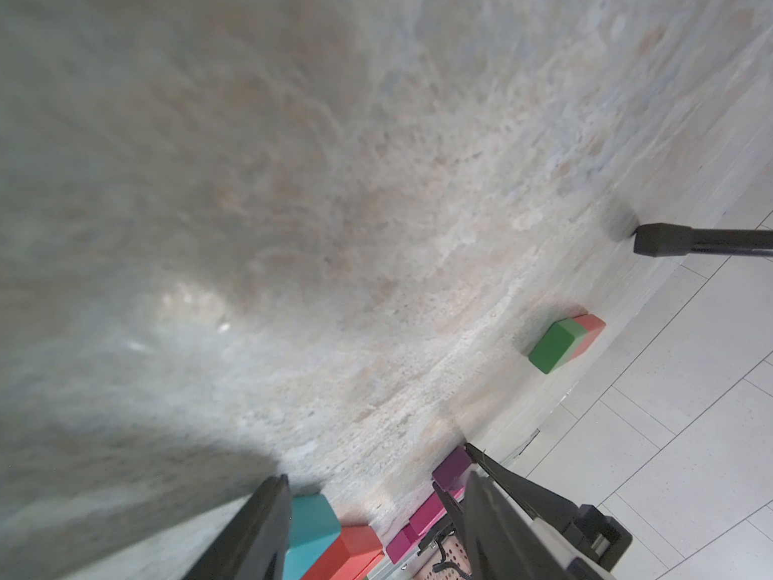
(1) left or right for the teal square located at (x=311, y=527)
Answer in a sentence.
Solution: In the photo, the teal square located at (x=311, y=527) is found to the left of the gripper.
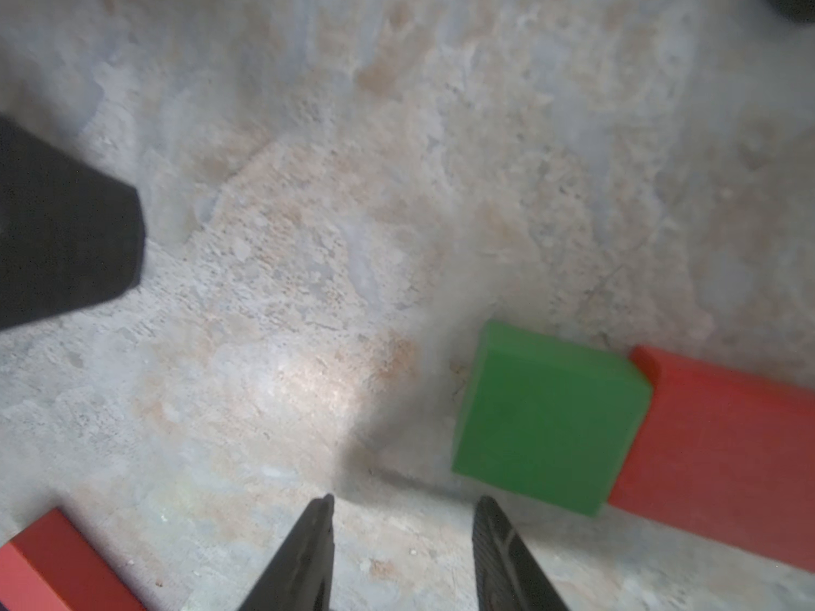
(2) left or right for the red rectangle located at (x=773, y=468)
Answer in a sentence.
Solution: In the photo, the red rectangle located at (x=773, y=468) is found to the right of the gripper.
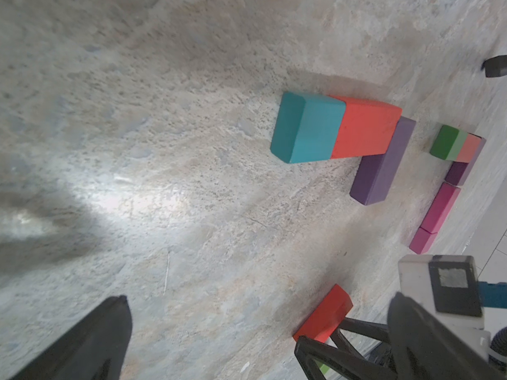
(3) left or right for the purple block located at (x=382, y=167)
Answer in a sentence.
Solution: In the photo, the purple block located at (x=382, y=167) is found to the right of the gripper.
